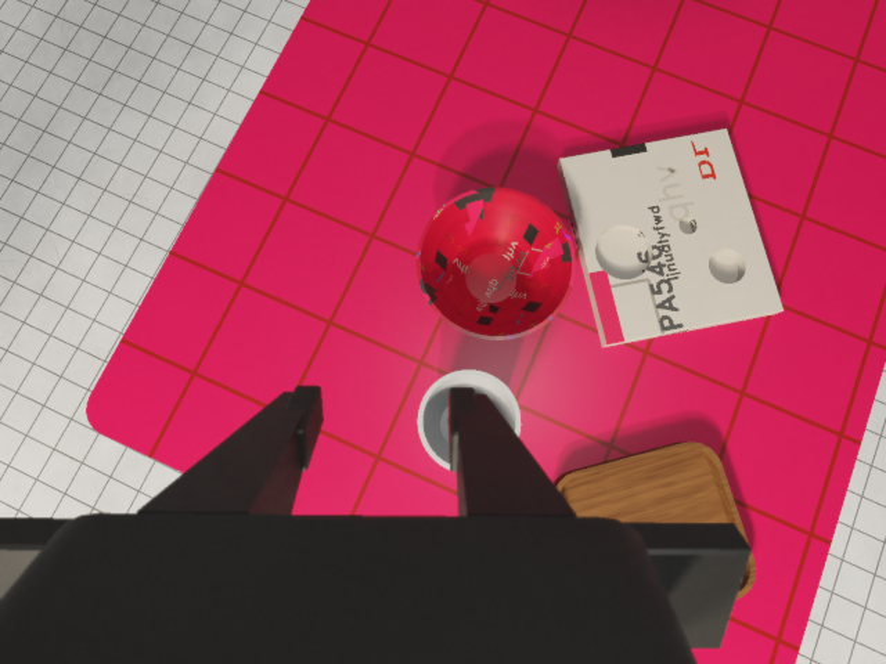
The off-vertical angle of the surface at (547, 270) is 40°.
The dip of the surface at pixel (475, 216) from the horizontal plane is 50°.
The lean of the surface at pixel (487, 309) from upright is 43°.
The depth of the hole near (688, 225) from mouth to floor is 0.7 centimeters.
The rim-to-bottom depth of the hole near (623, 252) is 0.6 centimeters.
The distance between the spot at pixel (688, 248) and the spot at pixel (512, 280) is 10.3 centimeters.
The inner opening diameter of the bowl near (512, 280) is 8.1 centimeters.
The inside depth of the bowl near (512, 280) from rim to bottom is 3.1 centimeters.
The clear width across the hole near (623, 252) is 3.3 centimeters.
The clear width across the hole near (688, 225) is 1.1 centimeters.
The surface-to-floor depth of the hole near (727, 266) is 0.9 centimeters.
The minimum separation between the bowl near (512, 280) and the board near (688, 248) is 2.3 centimeters.
